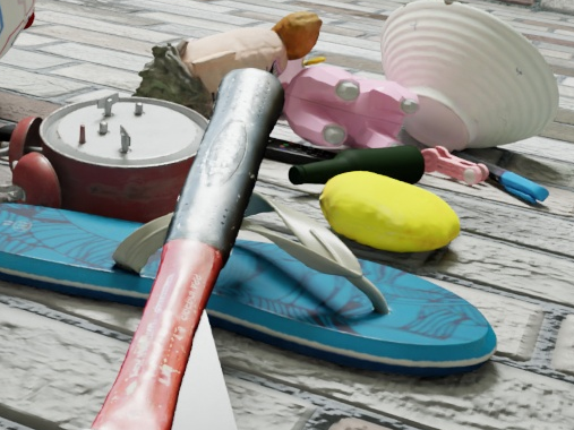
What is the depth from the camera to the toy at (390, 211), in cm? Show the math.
Edge pixels: (320, 193), (457, 235)
Real span across the line of sight ≈ 9.4 cm
Apparent span = √((457 − 320)² + (235 − 193)²) = 143 px
Focal length ≈ 1040 px
Depth = focal length × real span / apparent span = 1040 × 9.4 / 143 = 68.4 cm
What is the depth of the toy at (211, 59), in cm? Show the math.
Edge pixels: (135, 91), (311, 51)
Real span across the line of sight ≈ 15.3 cm
Apparent span = √((311 − 135)² + (91 − 51)²) = 180 px
Depth = focal length × real span / apparent span = 1040 × 15.3 / 180 = 88.4 cm
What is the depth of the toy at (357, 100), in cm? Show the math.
Edge pixels: (281, 75), (415, 110)
Real span across the line of sight ≈ 12.1 cm
Apparent span = √((415 − 281)² + (110 − 75)²) = 138 px
Depth = focal length × real span / apparent span = 1040 × 12.1 / 138 = 91.2 cm
